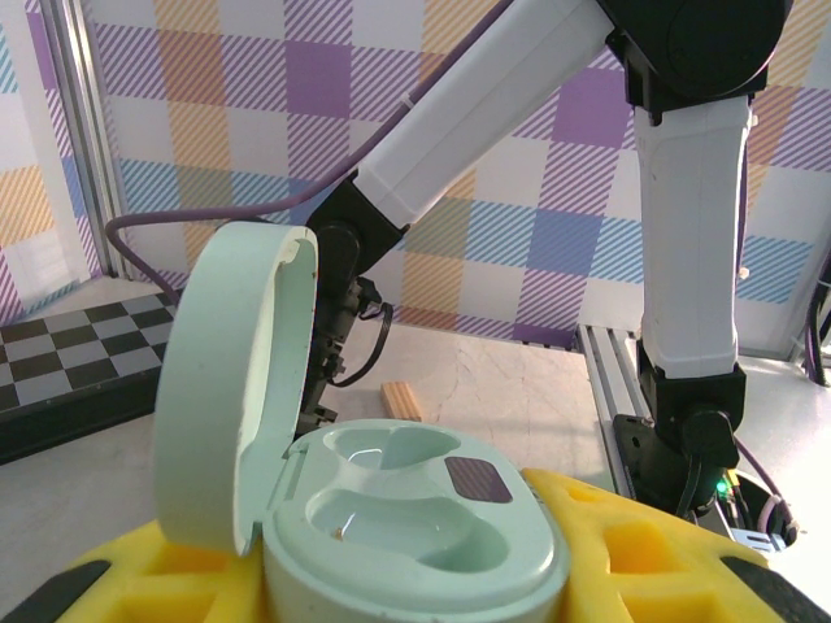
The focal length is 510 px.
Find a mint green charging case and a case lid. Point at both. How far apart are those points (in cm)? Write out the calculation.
Mint green charging case: at (387, 519), depth ~ 7.1 cm
Case lid: at (240, 336), depth ~ 5.8 cm
Offset across the image ~ 3.1 cm
Depth offset = 7.1 - 5.8 = 1.3 cm
Straight-line distance = sqrt(offset across the image**2 + depth offset**2) = sqrt(3.1**2 + 1.3**2) = 3.4 cm
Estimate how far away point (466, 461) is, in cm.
8.5
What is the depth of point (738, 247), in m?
0.351
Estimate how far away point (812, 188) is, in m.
0.614
